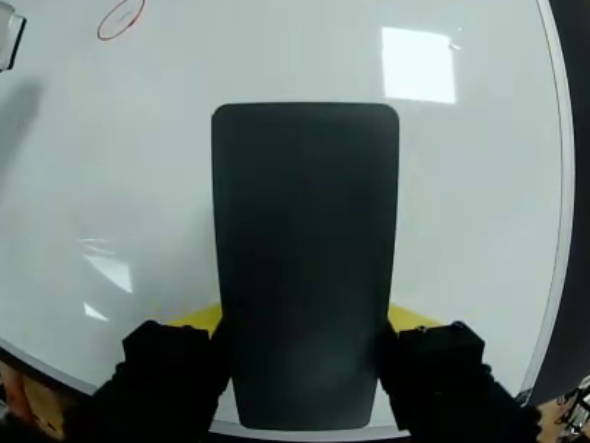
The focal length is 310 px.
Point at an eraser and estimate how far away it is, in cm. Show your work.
Position in the image: (305, 264)
Endpoints: (217, 266), (392, 266)
Size in the image = 392 − 217 = 175 px
True size ≈ 5.0 cm
Depth = focal length × true size / size in the image = 310 × 5.0 / 175 = 8.9 cm
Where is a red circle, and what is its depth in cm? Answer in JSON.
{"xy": [118, 18], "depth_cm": 17.5}
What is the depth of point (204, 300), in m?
0.18
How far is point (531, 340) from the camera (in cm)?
17.3
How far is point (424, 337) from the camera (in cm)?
8.0
